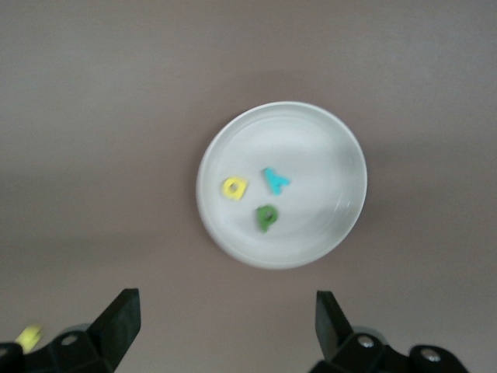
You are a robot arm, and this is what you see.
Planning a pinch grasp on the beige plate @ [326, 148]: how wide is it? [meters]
Roughly 0.200 m.

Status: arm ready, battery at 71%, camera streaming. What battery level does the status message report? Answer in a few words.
71%

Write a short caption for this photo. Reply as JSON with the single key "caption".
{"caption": "A round dish holding a few small colourful pieces, seen from above between two gripper fingers"}

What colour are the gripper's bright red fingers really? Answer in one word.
Black

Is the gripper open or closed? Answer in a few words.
It is open

